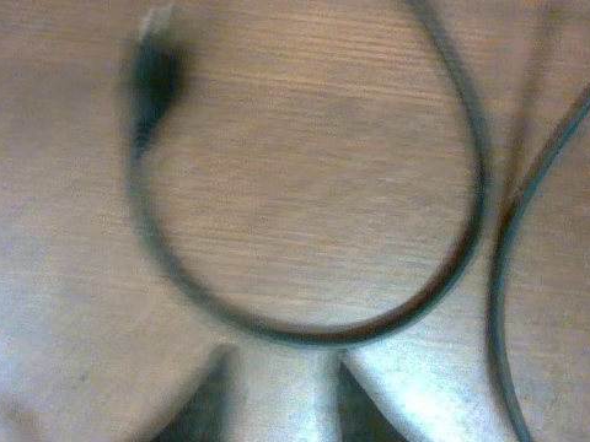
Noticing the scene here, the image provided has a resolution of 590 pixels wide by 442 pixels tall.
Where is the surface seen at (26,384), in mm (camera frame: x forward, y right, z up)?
(179, -124, -76)

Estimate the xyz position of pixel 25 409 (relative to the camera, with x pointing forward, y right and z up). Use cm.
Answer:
(18.1, -12.6, -8.8)

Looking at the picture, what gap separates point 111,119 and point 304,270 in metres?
0.104

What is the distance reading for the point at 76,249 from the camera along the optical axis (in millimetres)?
171

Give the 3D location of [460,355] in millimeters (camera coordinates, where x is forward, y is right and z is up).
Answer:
(185, 76, -62)

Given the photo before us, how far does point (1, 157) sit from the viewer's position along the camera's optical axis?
6.47 inches

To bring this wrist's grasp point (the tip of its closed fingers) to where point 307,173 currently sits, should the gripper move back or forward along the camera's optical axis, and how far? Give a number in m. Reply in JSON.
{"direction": "forward", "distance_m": 0.076}

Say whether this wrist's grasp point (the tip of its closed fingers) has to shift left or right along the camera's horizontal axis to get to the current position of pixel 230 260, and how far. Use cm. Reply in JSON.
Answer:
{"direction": "left", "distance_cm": 2.6}

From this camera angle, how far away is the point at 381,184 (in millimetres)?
172

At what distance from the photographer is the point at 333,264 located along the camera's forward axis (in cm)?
17.7

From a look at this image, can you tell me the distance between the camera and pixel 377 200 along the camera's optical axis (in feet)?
0.569

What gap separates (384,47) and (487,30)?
0.043 m

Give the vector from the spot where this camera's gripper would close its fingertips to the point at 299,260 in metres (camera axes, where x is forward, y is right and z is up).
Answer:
(0.081, 0.005, 0.017)

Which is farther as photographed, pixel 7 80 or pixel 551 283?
pixel 551 283

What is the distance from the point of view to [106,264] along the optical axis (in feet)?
0.567

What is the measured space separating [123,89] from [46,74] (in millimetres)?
32

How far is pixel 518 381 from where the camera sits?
0.618 ft

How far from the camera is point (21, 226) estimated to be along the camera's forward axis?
169 mm

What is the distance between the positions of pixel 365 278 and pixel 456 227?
0.149 ft

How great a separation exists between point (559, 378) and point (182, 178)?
7.73 inches

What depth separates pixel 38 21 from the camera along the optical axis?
0.516 feet

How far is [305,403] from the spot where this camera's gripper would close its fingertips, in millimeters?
104
